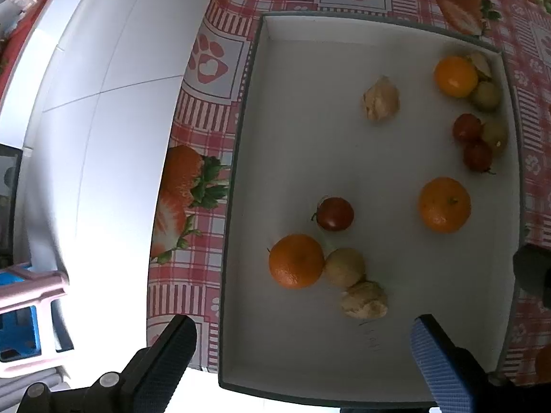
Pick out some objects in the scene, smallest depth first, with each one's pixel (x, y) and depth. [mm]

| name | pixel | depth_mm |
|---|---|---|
| orange tangerine | [456, 77] | 177 |
| garlic bulb | [479, 61] | 178 |
| garlic bulb | [381, 101] | 179 |
| red cherry tomato | [467, 128] | 184 |
| red cherry tomato | [477, 155] | 184 |
| red cherry tomato | [335, 214] | 189 |
| white shallow box | [344, 122] | 207 |

